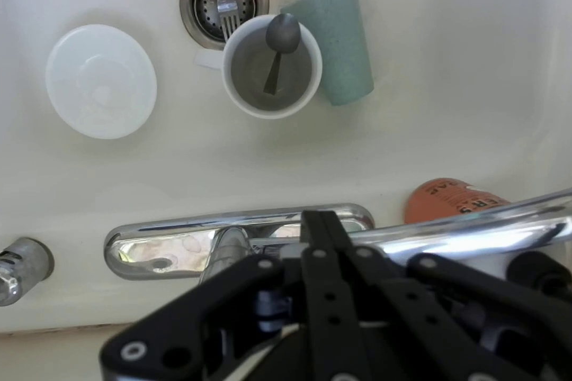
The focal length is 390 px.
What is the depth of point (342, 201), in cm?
36.5
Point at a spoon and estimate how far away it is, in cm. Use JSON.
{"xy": [282, 34], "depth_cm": 37.8}
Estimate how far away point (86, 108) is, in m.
0.502
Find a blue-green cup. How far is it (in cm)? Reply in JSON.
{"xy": [340, 53], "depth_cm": 44.2}
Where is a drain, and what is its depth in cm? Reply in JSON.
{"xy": [199, 29], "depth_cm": 51.1}
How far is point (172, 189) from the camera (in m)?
0.523
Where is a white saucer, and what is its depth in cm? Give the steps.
Pixel: (101, 82)
Edges: (53, 106), (149, 58)
Span in the image = sqrt((149 - 53)**2 + (106 - 58)**2) = 107 px
Physical span ~ 13.7 cm
Distance = focal length * physical span / span in the image = 390 * 13.7 / 107 = 49.9 cm
